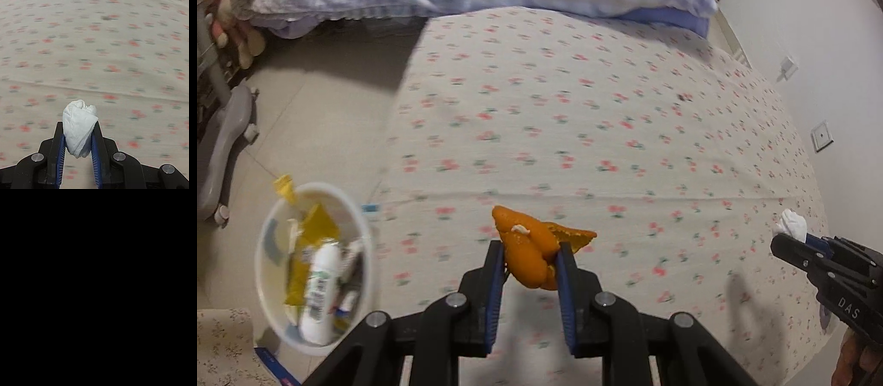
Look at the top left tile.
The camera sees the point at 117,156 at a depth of 7.9 cm.
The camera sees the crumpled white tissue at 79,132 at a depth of 10.1 cm.
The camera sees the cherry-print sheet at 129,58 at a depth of 23.6 cm.
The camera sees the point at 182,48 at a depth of 24.0 cm.
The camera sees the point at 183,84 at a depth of 21.6 cm.
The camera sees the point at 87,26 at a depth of 26.8 cm.
